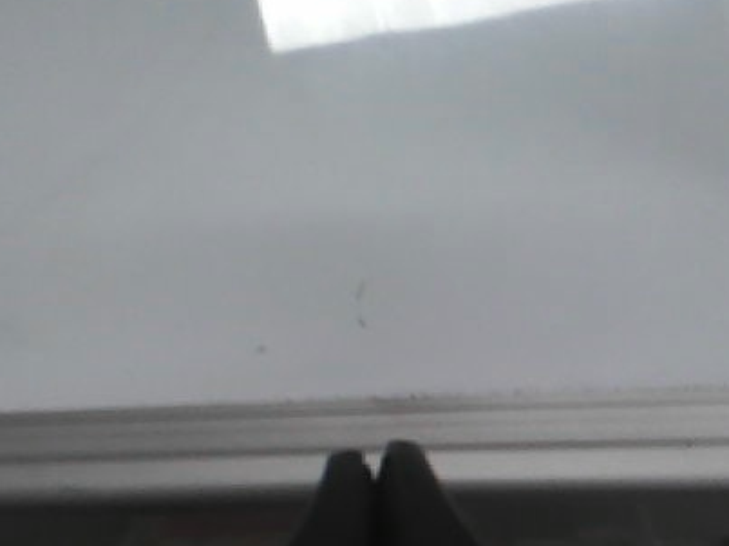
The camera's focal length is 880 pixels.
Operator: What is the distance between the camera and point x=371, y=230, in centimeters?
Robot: It's about 19.4 centimeters away.
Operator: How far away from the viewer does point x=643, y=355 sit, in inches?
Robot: 7.2 inches from the camera.
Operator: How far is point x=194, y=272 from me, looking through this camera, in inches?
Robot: The camera is 7.8 inches from point x=194, y=272.
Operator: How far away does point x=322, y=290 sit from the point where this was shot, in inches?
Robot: Somewhere near 7.6 inches.
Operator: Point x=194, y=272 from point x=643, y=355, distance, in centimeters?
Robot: Straight line: 9.8 centimeters.
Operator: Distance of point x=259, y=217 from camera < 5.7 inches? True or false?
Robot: False.
